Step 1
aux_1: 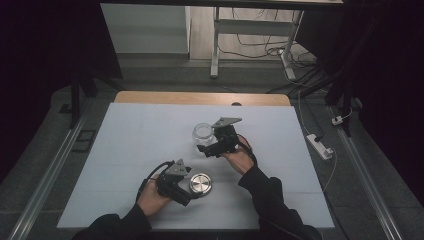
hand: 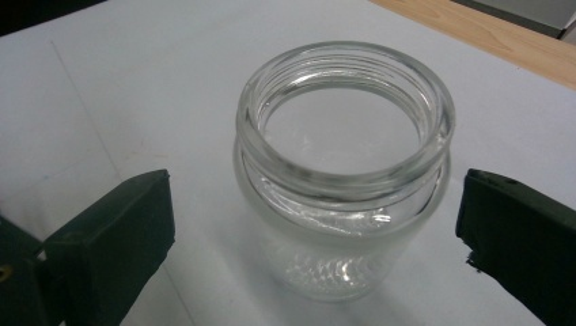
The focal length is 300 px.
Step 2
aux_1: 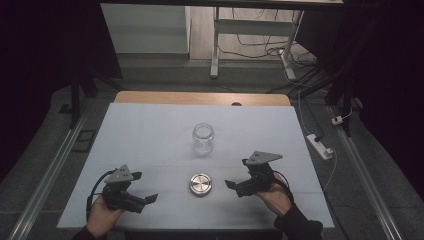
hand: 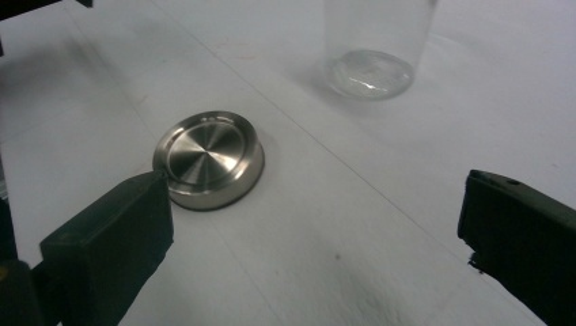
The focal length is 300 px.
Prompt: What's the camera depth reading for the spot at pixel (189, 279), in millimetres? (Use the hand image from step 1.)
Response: Roughly 158 mm.

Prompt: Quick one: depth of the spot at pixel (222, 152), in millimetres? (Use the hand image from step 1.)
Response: Roughly 209 mm.

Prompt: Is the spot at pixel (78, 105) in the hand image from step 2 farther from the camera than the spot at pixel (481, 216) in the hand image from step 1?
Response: Yes.

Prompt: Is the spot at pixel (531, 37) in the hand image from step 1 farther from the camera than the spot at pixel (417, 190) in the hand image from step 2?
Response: Yes.

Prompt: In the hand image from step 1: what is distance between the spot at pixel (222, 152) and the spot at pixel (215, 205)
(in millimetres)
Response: Roughly 42 mm.

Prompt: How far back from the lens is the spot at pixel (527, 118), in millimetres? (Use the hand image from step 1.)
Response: Roughly 205 mm.

